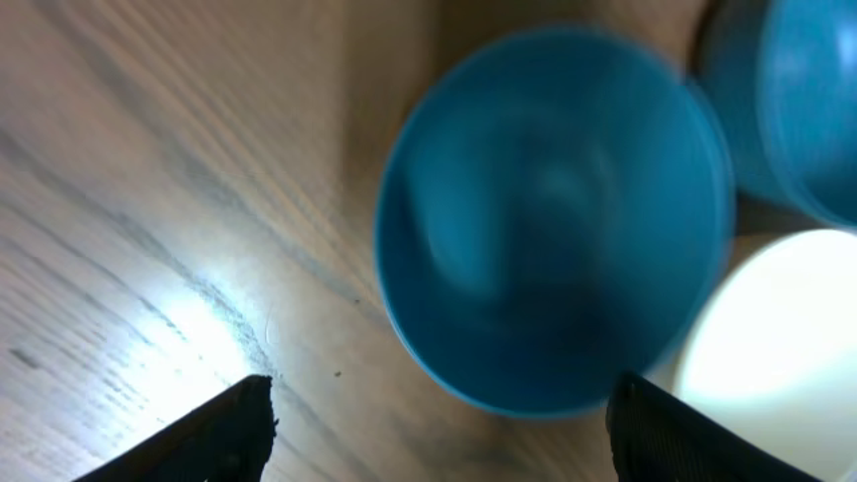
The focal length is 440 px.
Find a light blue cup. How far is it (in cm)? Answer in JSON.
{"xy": [555, 218], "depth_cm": 25.1}
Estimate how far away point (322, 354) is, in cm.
23.0
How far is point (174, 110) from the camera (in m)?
0.196
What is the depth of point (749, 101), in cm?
21.7
